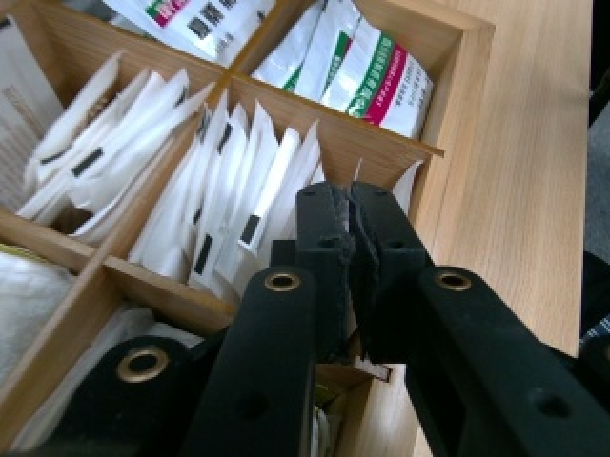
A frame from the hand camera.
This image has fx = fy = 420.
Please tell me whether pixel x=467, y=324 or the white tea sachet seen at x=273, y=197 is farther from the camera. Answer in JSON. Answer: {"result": "white tea sachet seen at x=273, y=197"}
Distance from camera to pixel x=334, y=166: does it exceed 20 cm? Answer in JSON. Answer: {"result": false}
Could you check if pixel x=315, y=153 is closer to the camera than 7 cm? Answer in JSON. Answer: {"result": false}
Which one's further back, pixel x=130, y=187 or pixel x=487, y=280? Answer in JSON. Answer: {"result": "pixel x=487, y=280"}
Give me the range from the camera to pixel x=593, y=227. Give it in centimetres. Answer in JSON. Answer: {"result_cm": 104.7}
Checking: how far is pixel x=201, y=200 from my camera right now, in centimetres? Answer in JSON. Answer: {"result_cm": 10.7}
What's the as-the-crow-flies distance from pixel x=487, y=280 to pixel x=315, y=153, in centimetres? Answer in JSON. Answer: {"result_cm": 11.5}
